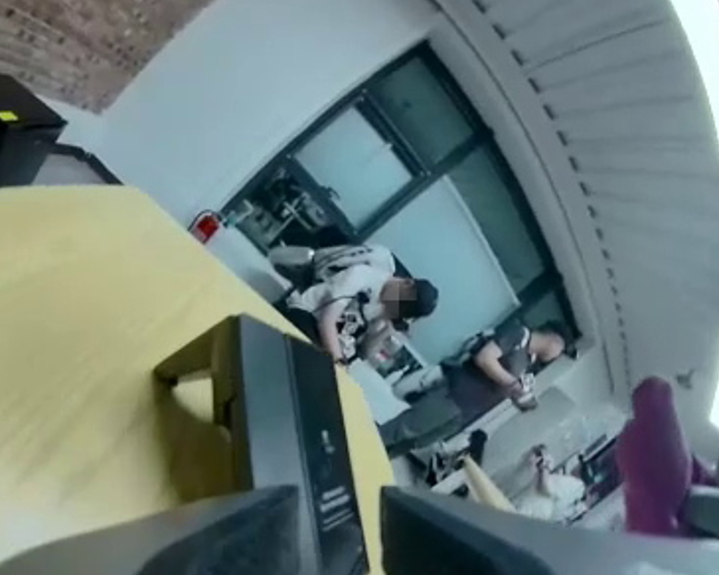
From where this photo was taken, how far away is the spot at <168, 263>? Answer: 0.33 m
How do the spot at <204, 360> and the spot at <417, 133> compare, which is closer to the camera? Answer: the spot at <204, 360>
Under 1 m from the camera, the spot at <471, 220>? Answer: no
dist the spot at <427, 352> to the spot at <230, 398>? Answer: 2.87 m
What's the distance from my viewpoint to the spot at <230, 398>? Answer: 0.14 m
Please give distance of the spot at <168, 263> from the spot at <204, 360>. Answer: 0.23 m
